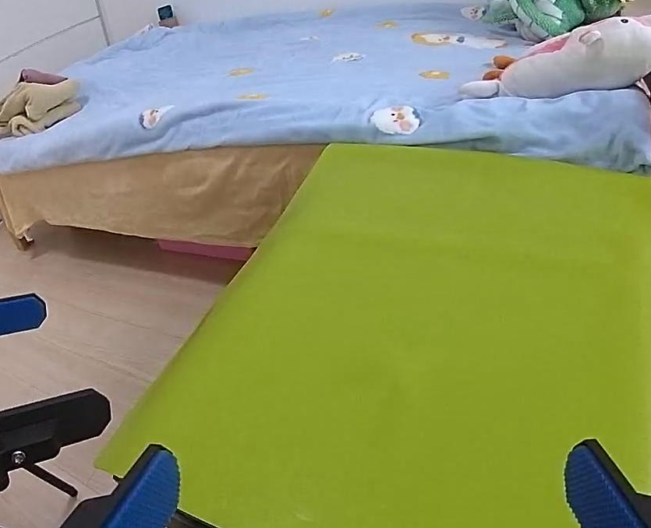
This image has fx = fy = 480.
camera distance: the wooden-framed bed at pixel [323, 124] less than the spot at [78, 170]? Yes.
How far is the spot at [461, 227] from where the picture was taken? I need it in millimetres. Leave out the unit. 519
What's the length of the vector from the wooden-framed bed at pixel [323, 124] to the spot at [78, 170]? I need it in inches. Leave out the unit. 28
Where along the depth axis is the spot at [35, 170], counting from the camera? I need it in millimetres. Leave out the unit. 1182
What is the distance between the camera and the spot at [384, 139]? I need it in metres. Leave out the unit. 0.72
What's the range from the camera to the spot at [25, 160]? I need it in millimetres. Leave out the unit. 1164
